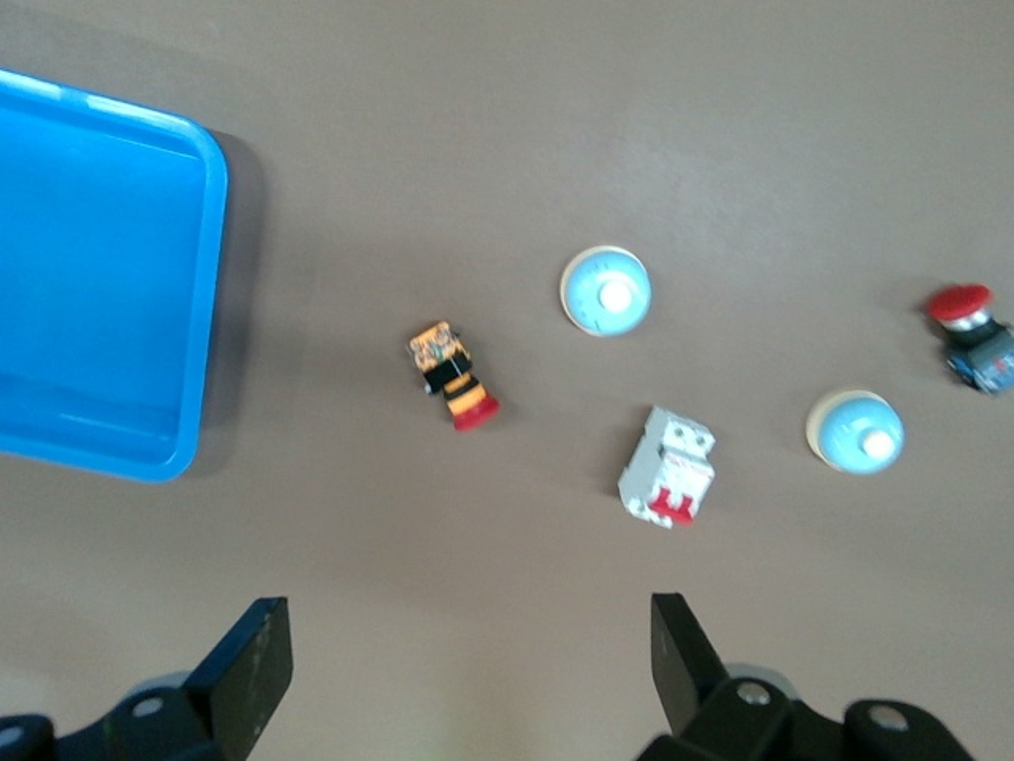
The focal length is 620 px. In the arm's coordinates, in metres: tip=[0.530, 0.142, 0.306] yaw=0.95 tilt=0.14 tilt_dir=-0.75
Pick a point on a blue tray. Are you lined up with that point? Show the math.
Blue tray: pixel (114, 186)
Where the gripper would land: (498, 359)
Gap right in the image ≈ -0.268 m
Gap up in the image ≈ 0.131 m
Image right, in the arm's axes = (cos(yaw), sin(yaw)) = (cos(0.95), sin(0.95)) = (0.582, 0.813)
Image up, in the arm's axes = (-sin(yaw), cos(yaw)) = (-0.813, 0.582)
Move = gap right × image right + gap up × image up = -0.268 × (0.582, 0.813) + 0.131 × (-0.813, 0.582) = (-0.262, -0.142) m
Goal = tip + move = (0.530, 0.142) + (-0.262, -0.142) = (0.268, 0.000) m
Distance to move = √((-0.262)² + (-0.142)²) = 0.298 m
Lined up (within 0.02 m)? 0.298 ≥ 0.02, so no
